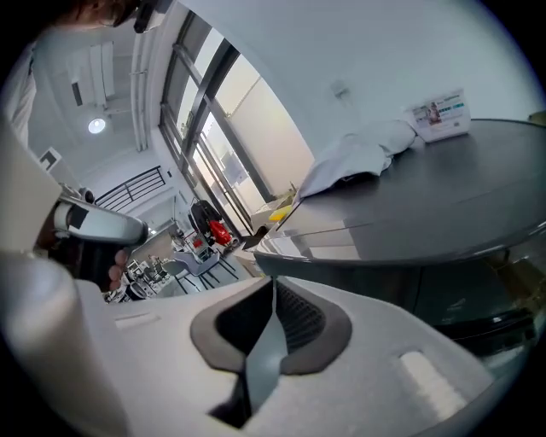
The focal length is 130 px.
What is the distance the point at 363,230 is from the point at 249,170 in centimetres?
167.0

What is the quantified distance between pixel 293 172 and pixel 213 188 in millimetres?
1843

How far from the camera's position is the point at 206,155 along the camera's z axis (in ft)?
6.60

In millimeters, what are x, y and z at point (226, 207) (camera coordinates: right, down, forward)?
(-962, -174, 2628)

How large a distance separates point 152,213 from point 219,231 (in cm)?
313.5

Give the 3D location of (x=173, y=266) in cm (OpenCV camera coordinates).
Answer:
(-140.9, 72.1, 152.1)

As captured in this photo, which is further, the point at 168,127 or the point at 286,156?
the point at 168,127

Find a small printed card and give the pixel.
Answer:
(439, 115)

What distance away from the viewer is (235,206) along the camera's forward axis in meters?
2.31

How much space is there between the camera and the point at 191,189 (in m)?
3.19

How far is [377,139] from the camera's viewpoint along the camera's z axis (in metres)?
0.18

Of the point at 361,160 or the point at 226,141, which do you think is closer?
the point at 361,160

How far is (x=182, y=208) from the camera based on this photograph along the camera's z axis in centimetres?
374.4

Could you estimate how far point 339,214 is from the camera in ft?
0.48

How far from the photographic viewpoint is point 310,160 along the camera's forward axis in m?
1.18

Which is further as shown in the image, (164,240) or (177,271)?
(164,240)

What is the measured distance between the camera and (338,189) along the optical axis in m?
0.23

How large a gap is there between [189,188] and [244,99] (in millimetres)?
2862
